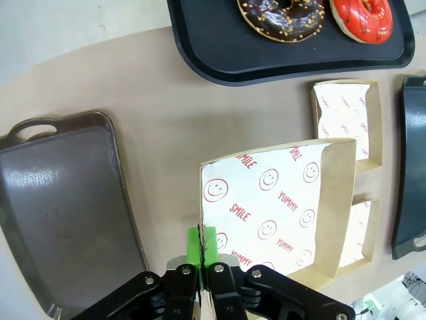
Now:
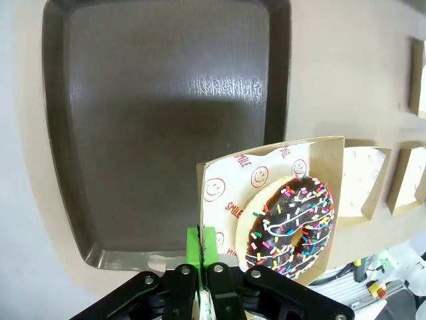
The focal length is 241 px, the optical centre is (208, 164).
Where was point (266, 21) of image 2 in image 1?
[110, 140]
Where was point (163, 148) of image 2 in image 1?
[68, 245]
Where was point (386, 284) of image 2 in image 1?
out of view
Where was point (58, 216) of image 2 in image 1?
[27, 283]
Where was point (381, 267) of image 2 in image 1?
[368, 310]
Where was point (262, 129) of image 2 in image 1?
[130, 228]
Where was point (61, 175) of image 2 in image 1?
[18, 260]
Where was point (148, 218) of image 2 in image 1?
[76, 289]
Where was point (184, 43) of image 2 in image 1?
[59, 173]
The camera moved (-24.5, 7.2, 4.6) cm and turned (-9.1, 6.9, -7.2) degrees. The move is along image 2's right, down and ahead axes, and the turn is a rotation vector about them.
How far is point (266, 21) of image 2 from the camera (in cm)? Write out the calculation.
Same point in image 1: (110, 140)
Lens distortion: too large to triangulate
Estimated depth: about 25.6 cm
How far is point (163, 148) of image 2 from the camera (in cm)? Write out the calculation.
Same point in image 1: (68, 245)
Lens distortion: too large to triangulate
Estimated depth: about 29.7 cm
